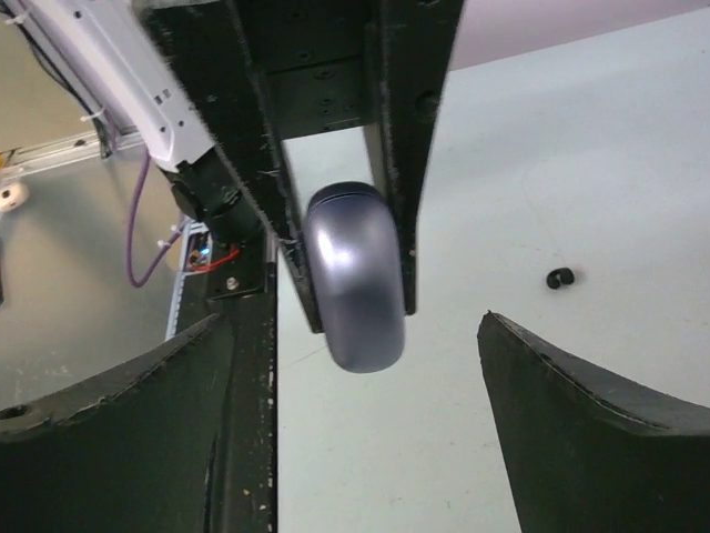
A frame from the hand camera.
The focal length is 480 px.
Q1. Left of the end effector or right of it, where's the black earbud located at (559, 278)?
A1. right

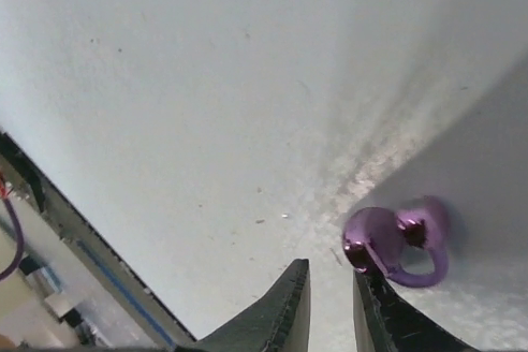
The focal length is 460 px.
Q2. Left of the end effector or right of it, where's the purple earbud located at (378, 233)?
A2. right

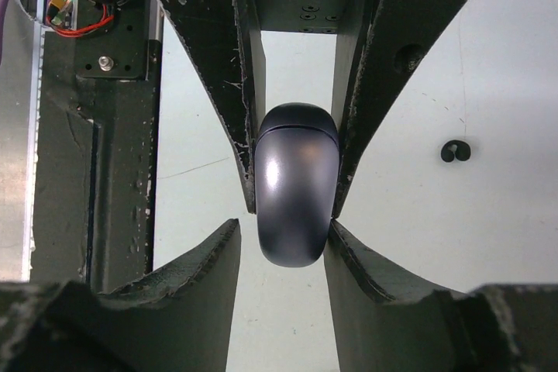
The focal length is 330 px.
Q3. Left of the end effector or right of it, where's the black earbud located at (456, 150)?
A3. right

